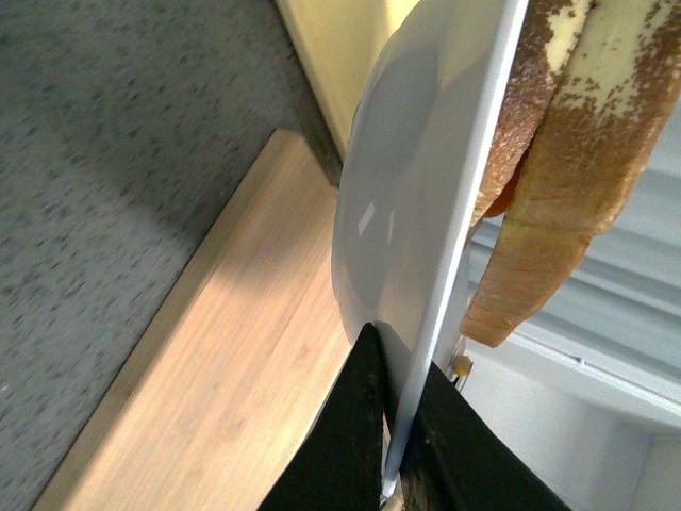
Can you tell if the point at (206, 347) is more than 20 in away from the camera?
1: No 2: Yes
1
Can you tell if the point at (419, 297) is more than 4.8 in away from the camera?
1: Yes 2: No
2
Can you tell if the point at (110, 264) is more than 3 in away from the camera?
1: No 2: Yes
2
